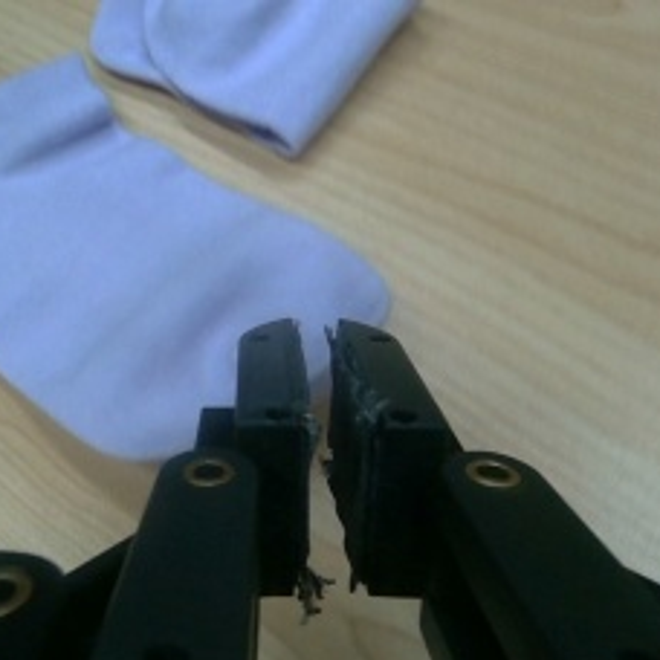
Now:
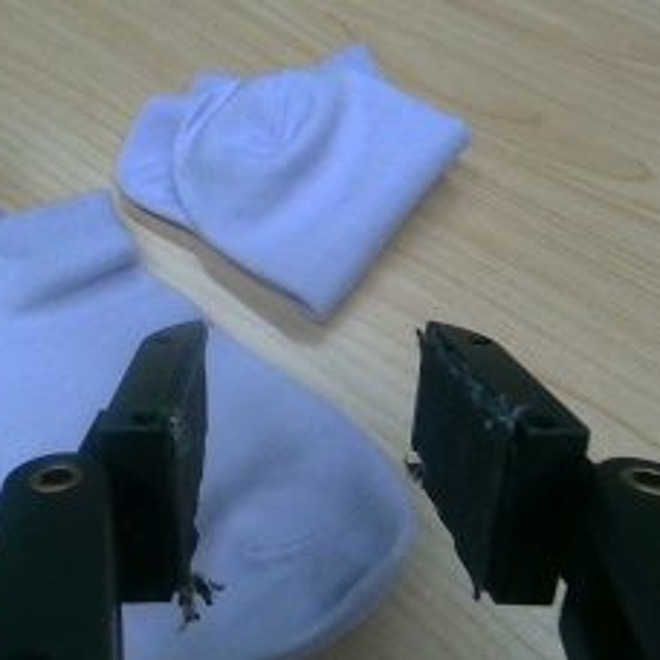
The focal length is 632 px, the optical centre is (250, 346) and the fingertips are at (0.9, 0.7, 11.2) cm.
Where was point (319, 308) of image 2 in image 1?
[293, 140]
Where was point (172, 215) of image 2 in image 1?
[146, 75]
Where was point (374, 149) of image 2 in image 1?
out of view
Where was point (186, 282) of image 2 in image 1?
[163, 136]
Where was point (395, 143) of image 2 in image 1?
out of view
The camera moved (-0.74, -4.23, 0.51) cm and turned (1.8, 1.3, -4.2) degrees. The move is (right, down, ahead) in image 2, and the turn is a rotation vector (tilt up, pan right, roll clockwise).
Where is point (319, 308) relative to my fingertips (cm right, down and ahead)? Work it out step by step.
Match in image 1: (293, 140)
Lens distortion: small
Without the rotation = (293, 140) rotated by (-1.8, -1.3, 4.2) degrees = (292, 165)
Parallax in y = 165 - 308 = -143 px
Pixels from centre = 165 - 346 = -181 px
Depth = (focal length · move down - pixels from centre · move ahead) / parallax = (632 · (-4.23) - (-181) · 0.51) / (-143) = (-2673.36 - (-92.31)) / (-143) = -2581.05 / (-143) = 18.0 cm
Right of the camera = (x - centre x) · depth / focal length = (319 - 250) · 18.0 / 632 = 2.0 cm
Down from the camera = (y - centre y) · depth / focal length = (308 - 346) · 18.0 / 632 = -1.1 cm
Offset = (right, down, depth) - fingertips = (2.0, -1.1, 18.0) - (0.9, 0.7, 11.2) = (1.1, -1.8, 6.8) cm
Between the fingers? no
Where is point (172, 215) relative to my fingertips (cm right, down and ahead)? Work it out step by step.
Match in image 1: (146, 75)
Lens distortion: small
Without the rotation = (146, 75) rotated by (-1.8, -1.3, 4.2) degrees = (152, 90)
Parallax in y = 90 - 215 = -125 px
Pixels from centre = 90 - 346 = -256 px
Depth = (focal length · move down - pixels from centre · move ahead) / parallax = (632 · (-4.23) - (-256) · 0.51) / (-125) = (-2673.36 - (-130.56)) / (-125) = -2542.8 / (-125) = 20.3 cm
Right of the camera = (x - centre x) · depth / focal length = (172 - 250) · 20.3 / 632 = -2.5 cm
Down from the camera = (y - centre y) · depth / focal length = (215 - 346) · 20.3 / 632 = -4.2 cm
Offset = (right, down, depth) - fingertips = (-2.5, -4.2, 20.3) - (0.9, 0.7, 11.2) = (-3.4, -4.9, 9.1) cm
Between the fingers? no
